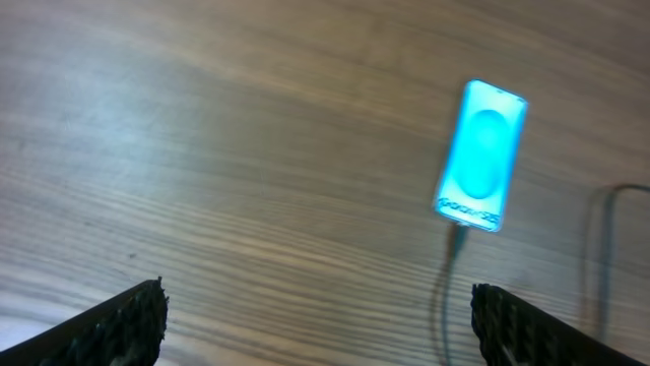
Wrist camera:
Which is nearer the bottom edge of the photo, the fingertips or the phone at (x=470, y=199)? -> the fingertips
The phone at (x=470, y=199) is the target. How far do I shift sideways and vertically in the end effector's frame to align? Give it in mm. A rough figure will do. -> right by 147 / down by 88
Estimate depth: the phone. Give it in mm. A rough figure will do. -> 332
